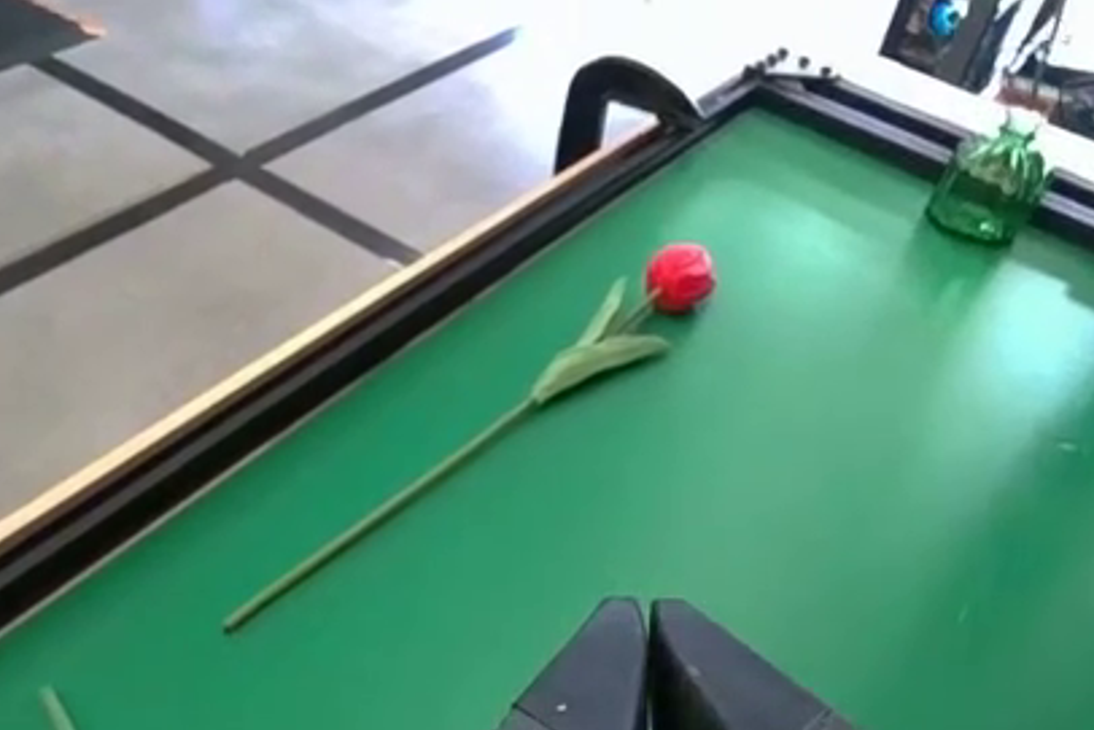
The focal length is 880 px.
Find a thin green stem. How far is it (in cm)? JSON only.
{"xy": [49, 696], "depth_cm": 31.2}
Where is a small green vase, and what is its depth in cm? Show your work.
Location: (990, 189)
Edges: (954, 154), (1039, 200)
Apparent size = √((1039 − 954)² + (200 − 154)²) = 97 px
Actual size ≈ 6.6 cm
Depth = focal length × actual size ÷ apparent size = 880 × 6.6 ÷ 97 = 59.9 cm
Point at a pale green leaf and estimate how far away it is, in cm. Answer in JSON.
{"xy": [583, 362], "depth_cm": 44.8}
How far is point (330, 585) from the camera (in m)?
0.359
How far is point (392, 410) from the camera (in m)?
0.427
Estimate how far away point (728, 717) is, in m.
0.073
